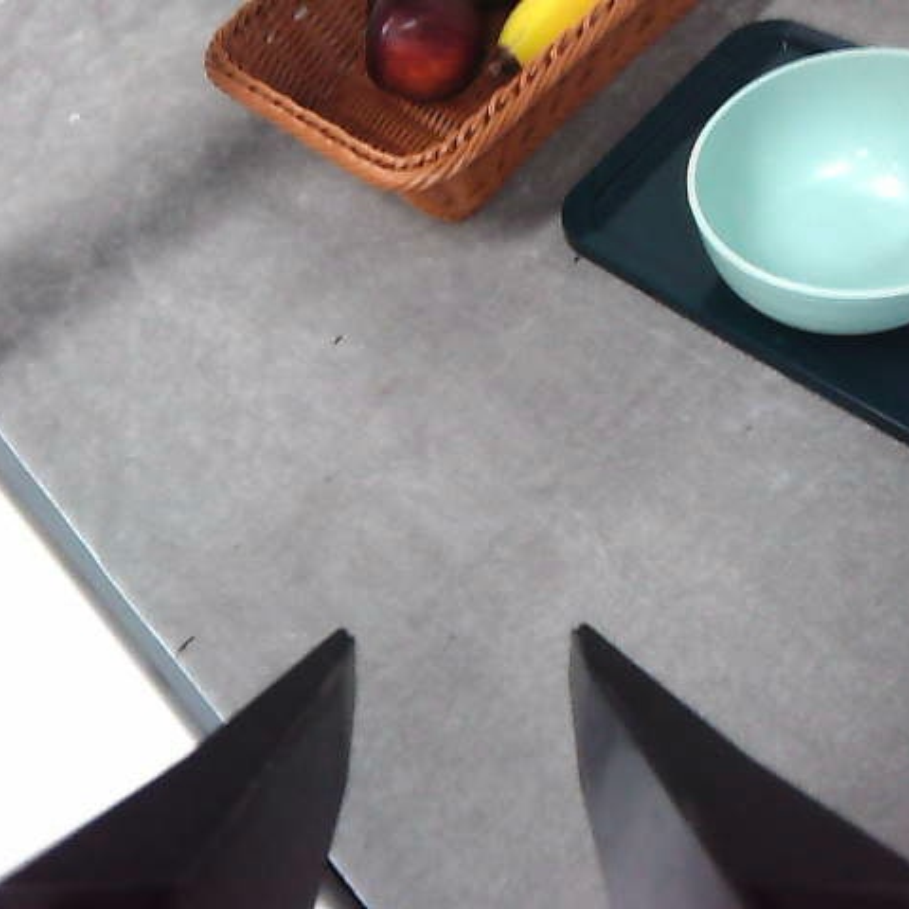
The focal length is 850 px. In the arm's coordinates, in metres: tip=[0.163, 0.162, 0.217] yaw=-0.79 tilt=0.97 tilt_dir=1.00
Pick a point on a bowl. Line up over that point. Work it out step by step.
Bowl: pixel (872, 180)
Spot straight below the gripper: (636, 847)
Error right in the picture ≈ 0.130 m
Error up in the picture ≈ 0.256 m
Picture right, in the arm's axes = (cos(yaw), sin(yaw)) = (cos(-0.79), sin(-0.79)) = (0.704, -0.710)
Picture up, in the arm's axes = (-sin(yaw), cos(yaw)) = (0.710, 0.704)
Move = error right × picture right + error up × picture up = 0.130 × (0.704, -0.710) + 0.256 × (0.710, 0.704) = (0.273, 0.088) m
Goal = tip + move = (0.163, 0.162) + (0.273, 0.088) = (0.436, 0.250) m
Length of the move = √(0.273² + 0.088²) = 0.287 m
Lined up to begin with (within 0.02 m)? 0.287 ≥ 0.02, so no
